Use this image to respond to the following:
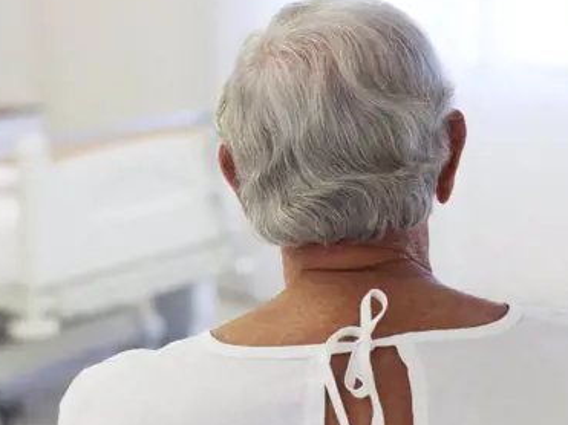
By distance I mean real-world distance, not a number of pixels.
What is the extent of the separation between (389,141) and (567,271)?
288cm

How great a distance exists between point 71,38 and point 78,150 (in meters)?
1.68

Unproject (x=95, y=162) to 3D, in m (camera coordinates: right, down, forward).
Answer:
(-0.43, -0.11, 2.90)

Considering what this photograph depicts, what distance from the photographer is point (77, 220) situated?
2857mm

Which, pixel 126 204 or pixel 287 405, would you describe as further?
pixel 126 204

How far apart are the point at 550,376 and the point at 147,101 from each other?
3.54 meters

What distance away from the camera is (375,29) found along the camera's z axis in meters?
0.96

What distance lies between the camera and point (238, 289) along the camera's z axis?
4.19m

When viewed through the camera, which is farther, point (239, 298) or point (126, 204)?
point (239, 298)

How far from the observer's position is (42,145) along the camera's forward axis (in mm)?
2747

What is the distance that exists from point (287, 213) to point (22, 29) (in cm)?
371

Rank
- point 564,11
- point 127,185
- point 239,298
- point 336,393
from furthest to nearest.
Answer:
point 239,298 → point 564,11 → point 127,185 → point 336,393

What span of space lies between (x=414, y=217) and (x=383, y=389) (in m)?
0.15

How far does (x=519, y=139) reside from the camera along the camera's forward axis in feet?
12.2

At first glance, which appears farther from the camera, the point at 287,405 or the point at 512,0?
the point at 512,0

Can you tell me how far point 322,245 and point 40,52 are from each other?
374cm

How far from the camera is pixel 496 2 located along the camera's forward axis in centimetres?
363

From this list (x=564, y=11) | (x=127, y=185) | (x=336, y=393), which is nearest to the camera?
(x=336, y=393)

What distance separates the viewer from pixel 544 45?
11.9 feet

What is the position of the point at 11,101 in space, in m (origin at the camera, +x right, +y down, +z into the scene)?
(-0.97, -0.40, 4.50)

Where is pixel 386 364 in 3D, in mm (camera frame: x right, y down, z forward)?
(79, 117, 956)

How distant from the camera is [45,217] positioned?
2764 millimetres

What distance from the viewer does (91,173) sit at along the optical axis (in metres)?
2.88
